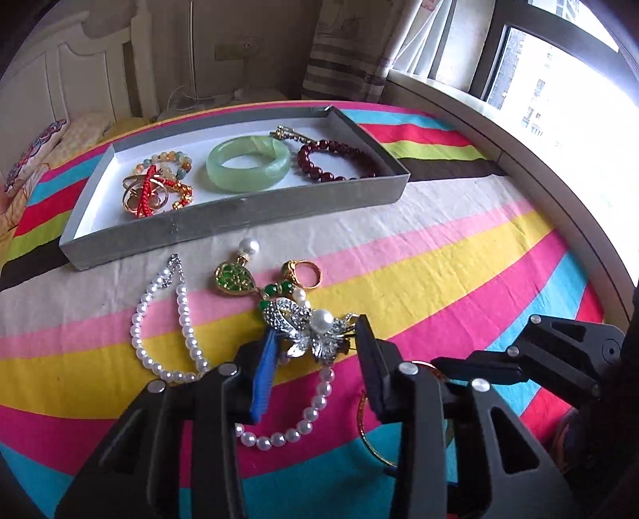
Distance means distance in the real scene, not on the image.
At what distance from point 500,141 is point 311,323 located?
0.478 metres

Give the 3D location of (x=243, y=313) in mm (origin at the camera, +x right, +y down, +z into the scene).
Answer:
(-43, 29, 135)

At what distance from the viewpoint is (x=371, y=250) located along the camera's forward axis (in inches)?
6.87

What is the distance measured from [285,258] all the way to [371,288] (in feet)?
0.195

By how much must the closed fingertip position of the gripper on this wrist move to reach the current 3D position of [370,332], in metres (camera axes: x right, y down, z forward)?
(0.023, -0.005, -0.028)

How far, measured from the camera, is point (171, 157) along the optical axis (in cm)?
21.0

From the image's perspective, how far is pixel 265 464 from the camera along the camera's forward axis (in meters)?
0.087

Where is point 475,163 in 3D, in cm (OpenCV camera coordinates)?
(25.2, -16.0, 31.6)

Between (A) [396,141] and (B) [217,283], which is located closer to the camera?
(B) [217,283]

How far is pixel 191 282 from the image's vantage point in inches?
5.56

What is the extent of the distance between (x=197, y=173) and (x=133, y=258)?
104mm

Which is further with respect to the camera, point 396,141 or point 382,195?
point 396,141

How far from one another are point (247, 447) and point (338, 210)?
0.173 meters

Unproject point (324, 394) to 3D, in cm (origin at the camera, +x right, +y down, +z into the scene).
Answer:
(0.3, 6.4, 10.9)

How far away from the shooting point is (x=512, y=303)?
0.162 metres

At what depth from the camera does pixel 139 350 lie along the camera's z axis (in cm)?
10.5

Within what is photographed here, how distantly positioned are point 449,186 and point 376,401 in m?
0.264

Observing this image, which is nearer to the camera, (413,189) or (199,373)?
(199,373)

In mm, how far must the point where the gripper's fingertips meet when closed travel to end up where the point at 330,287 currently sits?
30

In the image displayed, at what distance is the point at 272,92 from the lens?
825 mm

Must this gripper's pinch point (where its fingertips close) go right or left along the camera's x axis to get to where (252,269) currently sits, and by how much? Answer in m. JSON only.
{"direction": "left", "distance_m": 0.042}

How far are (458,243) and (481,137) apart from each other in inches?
13.75

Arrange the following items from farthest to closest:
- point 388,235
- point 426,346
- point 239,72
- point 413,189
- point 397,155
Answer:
point 239,72 > point 397,155 > point 413,189 > point 388,235 > point 426,346

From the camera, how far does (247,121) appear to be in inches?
9.91

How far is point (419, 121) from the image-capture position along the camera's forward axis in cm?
38.9

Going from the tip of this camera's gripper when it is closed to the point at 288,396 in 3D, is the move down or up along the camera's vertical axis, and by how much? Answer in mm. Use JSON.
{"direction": "down", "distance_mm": 33}

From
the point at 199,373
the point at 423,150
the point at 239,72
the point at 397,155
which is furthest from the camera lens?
the point at 239,72
